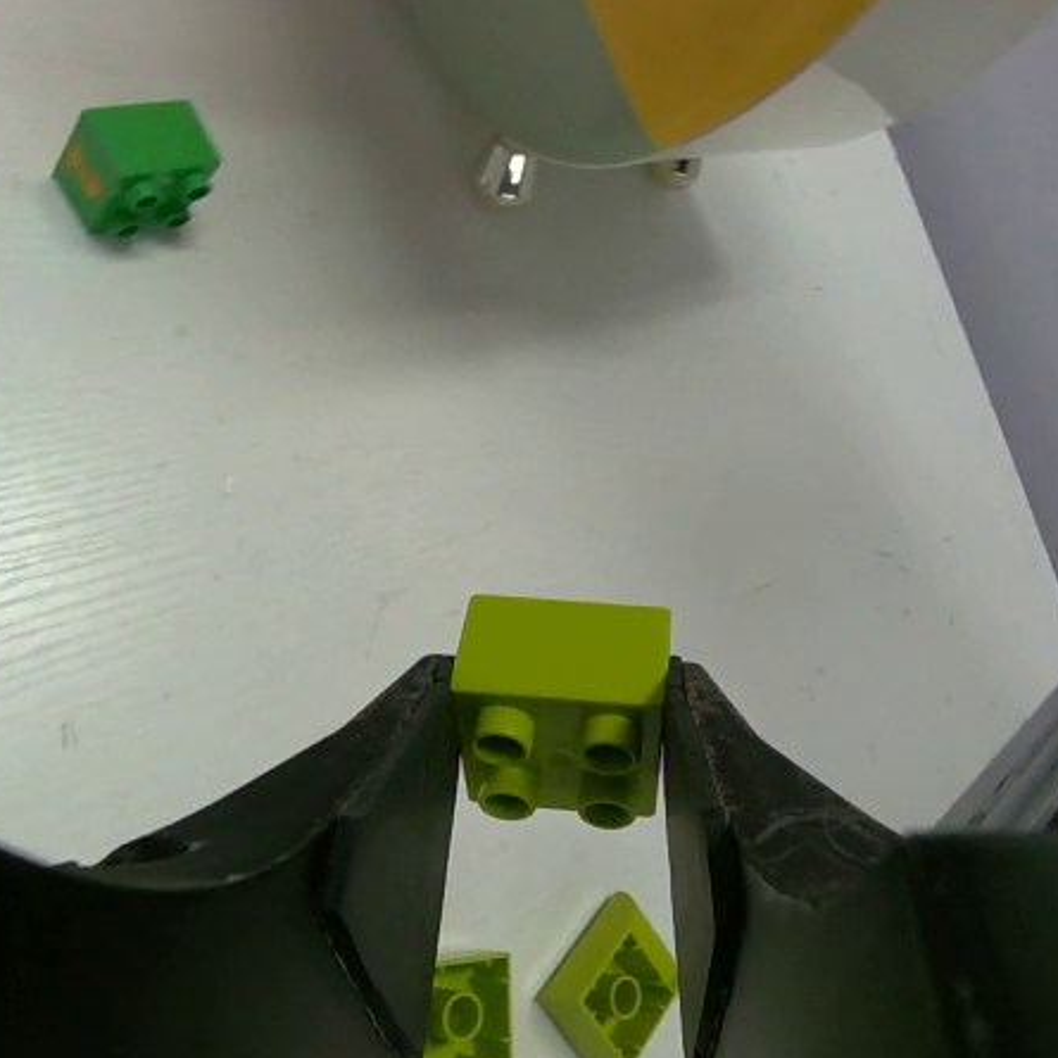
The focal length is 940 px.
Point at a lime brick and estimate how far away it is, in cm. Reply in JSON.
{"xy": [562, 707], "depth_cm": 13.5}
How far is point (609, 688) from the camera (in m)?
0.135
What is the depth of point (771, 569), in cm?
44.9
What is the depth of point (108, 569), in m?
0.247
